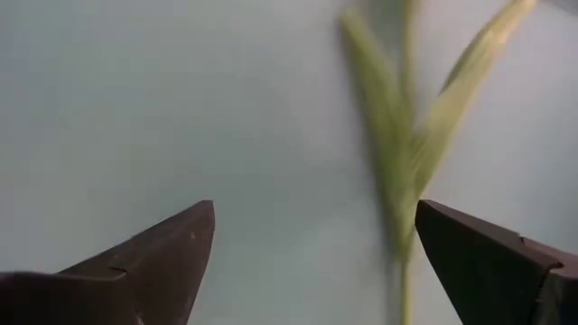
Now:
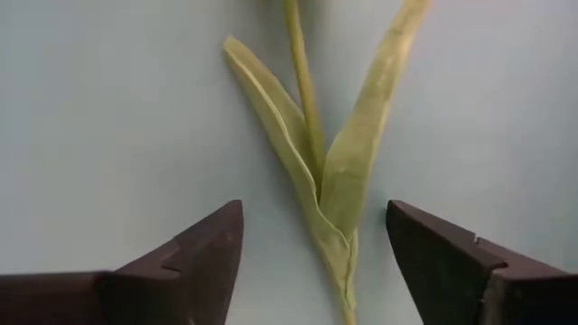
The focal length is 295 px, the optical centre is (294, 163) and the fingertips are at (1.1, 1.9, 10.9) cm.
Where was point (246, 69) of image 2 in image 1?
[358, 40]
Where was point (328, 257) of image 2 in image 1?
[396, 213]
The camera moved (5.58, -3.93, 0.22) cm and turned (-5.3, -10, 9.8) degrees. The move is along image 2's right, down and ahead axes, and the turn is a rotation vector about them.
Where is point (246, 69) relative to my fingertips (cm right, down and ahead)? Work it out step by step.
Match in image 1: (358, 40)
Lens distortion: small
Corrected for the turn = (358, 40) rotated by (5.3, 10, -9.8) degrees = (392, -16)
Disparity in x = 392 - 246 = 146 px
Pixels from centre = 392 - 294 = 98 px
Depth = (focal length * move right - pixels from centre * move ahead) / disparity = (295 * 5.58 - 98 * 0.22) / 146 = (1646.1 - 21.56) / 146 = 1624.54 / 146 = 11.1 cm
Right of the camera = (x - centre x) * depth / focal length = (246 - 294) * 11.1 / 295 = -1.8 cm
Down from the camera = (y - centre y) * depth / focal length = (69 - 163) * 11.1 / 295 = -3.5 cm
From the fingertips = (right, down, depth) - fingertips = (-1.8, -3.5, 11.1) - (1.1, 1.9, 10.9) = (-2.9, -5.4, 0.2) cm
Between the fingers? no
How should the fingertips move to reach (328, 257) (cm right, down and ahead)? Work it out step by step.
Match in image 1: (396, 213)
Lens distortion: small
Corrected for the turn = (396, 213) rotated by (5.3, 10, -9.8) degrees = (462, 164)
Disparity in x = 462 - 328 = 134 px
Pixels from centre = 462 - 294 = 168 px
Depth = (focal length * move right - pixels from centre * move ahead) / disparity = (295 * 5.58 - 168 * 0.22) / 134 = (1646.1 - 36.96) / 134 = 1609.14 / 134 = 12.0 cm
Right of the camera = (x - centre x) * depth / focal length = (328 - 294) * 12.0 / 295 = 1.4 cm
Down from the camera = (y - centre y) * depth / focal length = (257 - 163) * 12.0 / 295 = 3.8 cm
From the fingertips = (right, down, depth) - fingertips = (1.4, 3.8, 12.0) - (1.1, 1.9, 10.9) = (0.3, 1.9, 1.1) cm
Between the fingers? no
